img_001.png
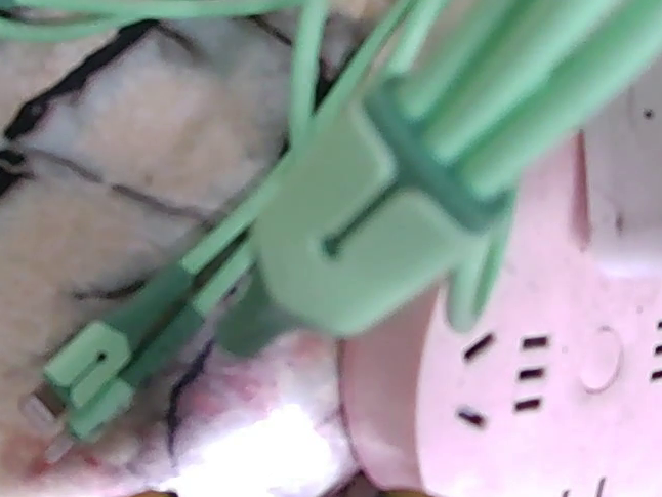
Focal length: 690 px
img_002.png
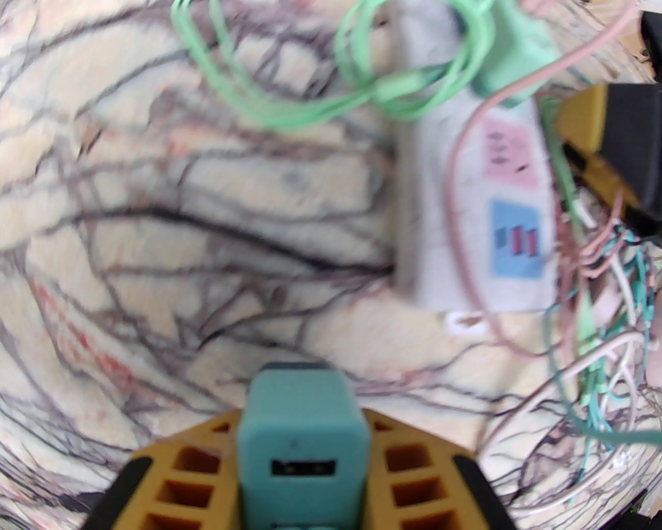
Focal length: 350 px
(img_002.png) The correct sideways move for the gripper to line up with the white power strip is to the right.
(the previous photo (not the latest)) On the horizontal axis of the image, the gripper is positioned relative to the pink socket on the left.
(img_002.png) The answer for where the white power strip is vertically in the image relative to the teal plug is up.
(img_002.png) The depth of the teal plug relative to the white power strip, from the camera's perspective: closer.
